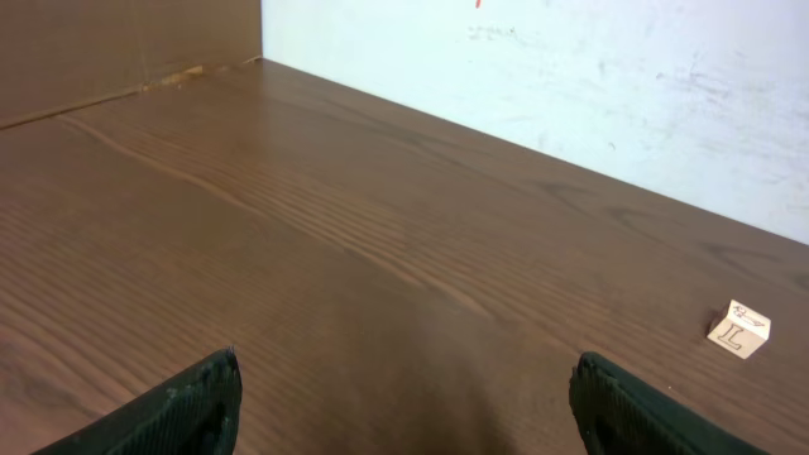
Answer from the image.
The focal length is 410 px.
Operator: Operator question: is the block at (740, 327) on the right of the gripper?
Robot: yes
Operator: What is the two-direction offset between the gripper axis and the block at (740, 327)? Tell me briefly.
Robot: Go 10.5 in to the right and 5.6 in down.
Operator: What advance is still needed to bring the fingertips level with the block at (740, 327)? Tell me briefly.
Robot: About 7.4 in along the axis.
